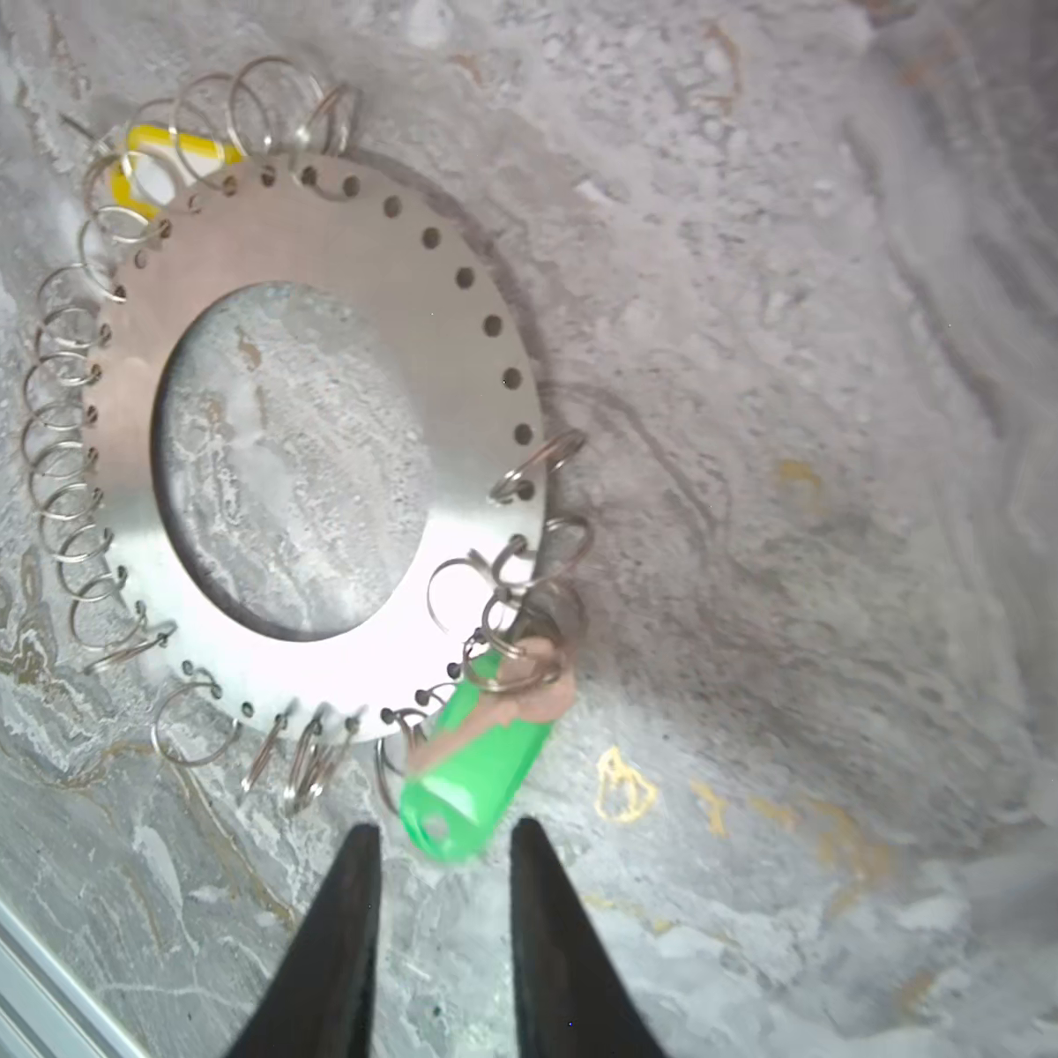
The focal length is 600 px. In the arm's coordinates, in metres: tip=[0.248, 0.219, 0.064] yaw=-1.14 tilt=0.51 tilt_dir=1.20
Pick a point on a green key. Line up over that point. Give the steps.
Green key: pixel (468, 777)
Spot straight below the gripper: (495, 746)
Error right in the image ≈ -0.006 m
Error up in the image ≈ -0.005 m
Image right, in the arm's axes = (cos(yaw), sin(yaw)) = (cos(-1.14), sin(-1.14)) = (0.418, -0.909)
Image up, in the arm's axes = (-sin(yaw), cos(yaw)) = (0.909, 0.418)
Move = error right × image right + error up × image up = -0.006 × (0.418, -0.909) + (-0.005) × (0.909, 0.418) = (-0.007, 0.003) m
Target = tip + move = (0.248, 0.219) + (-0.007, 0.003) = (0.241, 0.222) m
Distance to move = √((-0.007)² + 0.003²) = 0.008 m
Lined up before moving (within 0.02 m)? 0.008 < 0.02, so yes
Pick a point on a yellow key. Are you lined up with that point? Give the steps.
Yellow key: pixel (161, 171)
Spot straight below the gripper: (495, 746)
Error right in the image ≈ -0.100 m
Error up in the image ≈ 0.130 m
Image right, in the arm's axes = (cos(yaw), sin(yaw)) = (cos(-1.14), sin(-1.14)) = (0.418, -0.909)
Image up, in the arm's axes = (-sin(yaw), cos(yaw)) = (0.909, 0.418)
Move = error right × image right + error up × image up = -0.100 × (0.418, -0.909) + 0.130 × (0.909, 0.418) = (0.076, 0.145) m
Target = tip + move = (0.248, 0.219) + (0.076, 0.145) = (0.324, 0.364) m
Distance to move = √(0.076² + 0.145²) = 0.164 m
Lined up (within 0.02 m)? 0.164 ≥ 0.02, so no
